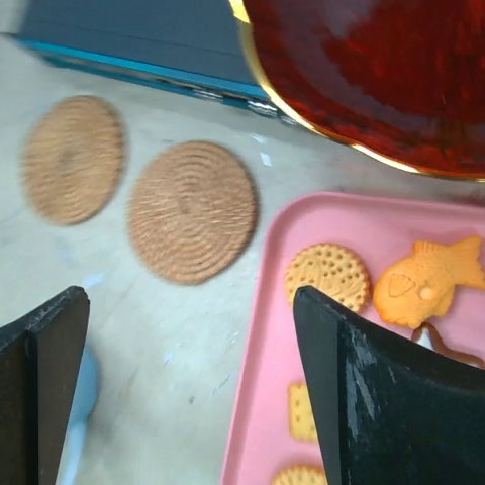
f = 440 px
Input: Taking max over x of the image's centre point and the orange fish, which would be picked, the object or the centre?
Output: the object
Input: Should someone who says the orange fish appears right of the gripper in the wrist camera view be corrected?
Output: no
